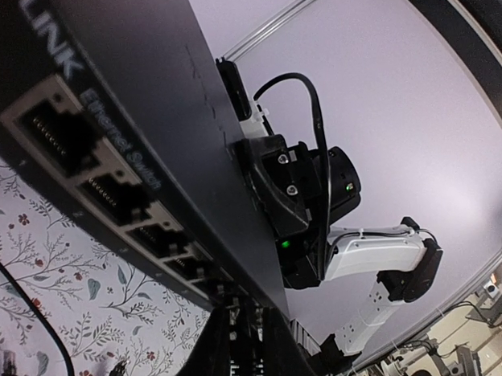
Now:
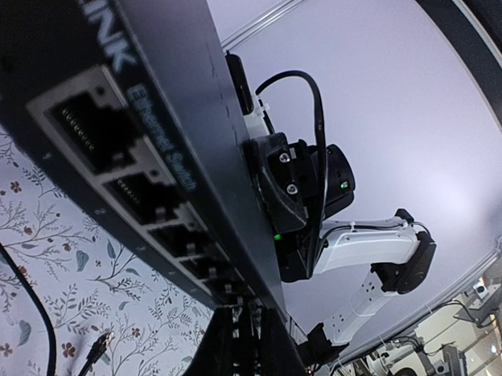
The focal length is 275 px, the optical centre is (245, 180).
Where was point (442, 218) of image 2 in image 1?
[448, 220]
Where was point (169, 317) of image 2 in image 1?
[182, 338]
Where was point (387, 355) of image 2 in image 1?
[401, 359]
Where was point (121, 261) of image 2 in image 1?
[133, 286]
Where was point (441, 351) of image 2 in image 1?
[455, 352]
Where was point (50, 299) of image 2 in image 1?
[65, 329]
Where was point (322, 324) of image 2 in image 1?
[333, 335]
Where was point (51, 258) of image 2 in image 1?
[63, 288]
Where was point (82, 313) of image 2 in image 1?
[97, 341]
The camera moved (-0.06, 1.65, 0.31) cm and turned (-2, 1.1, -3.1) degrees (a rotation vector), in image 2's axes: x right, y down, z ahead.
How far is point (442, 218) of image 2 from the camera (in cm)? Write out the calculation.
Match in image 1: (448, 220)
Lens distortion: too large to triangulate
Depth ≈ 67.8 cm
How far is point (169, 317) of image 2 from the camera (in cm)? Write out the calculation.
Match in image 1: (182, 338)
Lens distortion: too large to triangulate
Depth ≈ 36.5 cm
